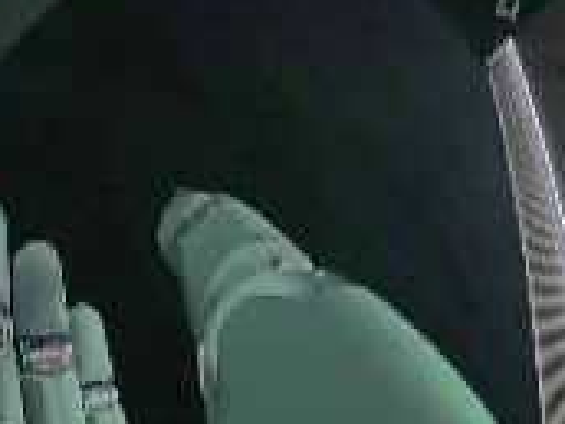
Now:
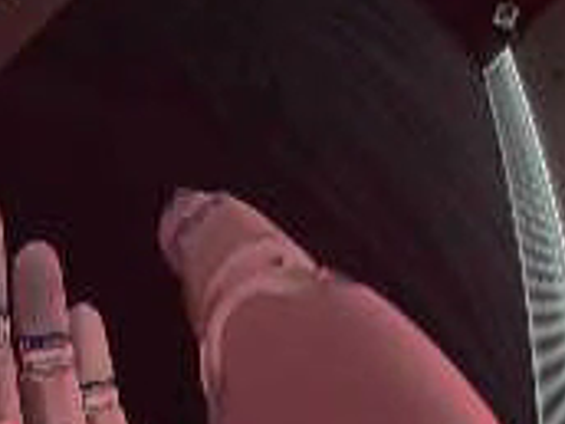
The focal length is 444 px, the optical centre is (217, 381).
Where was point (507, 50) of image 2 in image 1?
[510, 42]
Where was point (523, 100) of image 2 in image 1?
[526, 93]
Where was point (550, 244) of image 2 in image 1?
[553, 238]
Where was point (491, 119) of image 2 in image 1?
[493, 114]
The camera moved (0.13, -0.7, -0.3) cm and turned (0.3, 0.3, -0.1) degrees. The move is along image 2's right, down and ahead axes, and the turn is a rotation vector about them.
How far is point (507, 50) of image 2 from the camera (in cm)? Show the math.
In image 1: (510, 42)
Lens distortion: too large to triangulate
Depth ~ 214.6 cm
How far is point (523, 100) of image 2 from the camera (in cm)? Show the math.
In image 1: (526, 93)
Lens distortion: too large to triangulate
Depth ~ 191.7 cm
